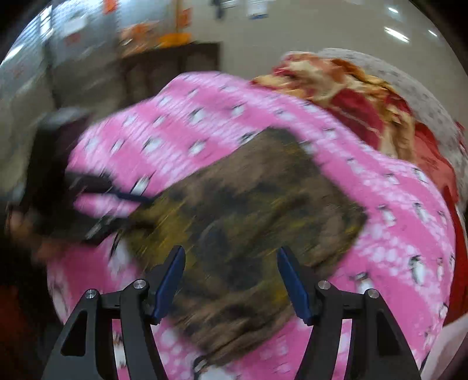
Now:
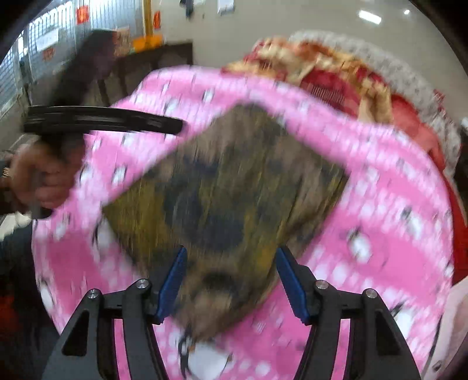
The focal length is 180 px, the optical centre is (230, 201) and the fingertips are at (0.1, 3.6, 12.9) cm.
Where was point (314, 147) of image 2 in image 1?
[337, 182]
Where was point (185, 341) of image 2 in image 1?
[200, 362]
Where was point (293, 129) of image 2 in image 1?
[320, 160]
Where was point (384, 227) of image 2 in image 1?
[392, 270]
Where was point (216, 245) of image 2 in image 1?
[237, 280]
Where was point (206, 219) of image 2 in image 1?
[230, 253]
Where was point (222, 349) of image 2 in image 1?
[232, 372]
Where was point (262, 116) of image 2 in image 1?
[293, 146]
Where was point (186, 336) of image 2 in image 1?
[202, 359]
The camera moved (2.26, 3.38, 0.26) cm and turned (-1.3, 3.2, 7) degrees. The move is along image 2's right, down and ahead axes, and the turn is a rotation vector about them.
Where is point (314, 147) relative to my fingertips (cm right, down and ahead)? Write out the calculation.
In image 1: (337, 182)
Lens distortion: too large to triangulate
Depth ≈ 25.9 cm
Right of the camera ≈ 13.5 cm
Down from the camera ≈ -8.7 cm
From the fingertips = (right, down, depth) - fingertips = (13.5, -8.7, 25.9) - (0.1, 3.6, 12.9) = (13.4, -12.3, 13.0) cm
Is that point where the fingertips would close? no
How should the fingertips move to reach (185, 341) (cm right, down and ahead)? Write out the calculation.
In image 1: (200, 362)
Lens distortion: too large to triangulate
Depth ≈ 12.3 cm
Right of the camera ≈ -4.1 cm
Down from the camera ≈ 12.8 cm
From the fingertips = (right, down, depth) - fingertips = (-4.1, 12.8, 12.3) - (0.1, 3.6, 12.9) = (-4.2, 9.2, -0.6) cm
Is that point where the fingertips would close? no
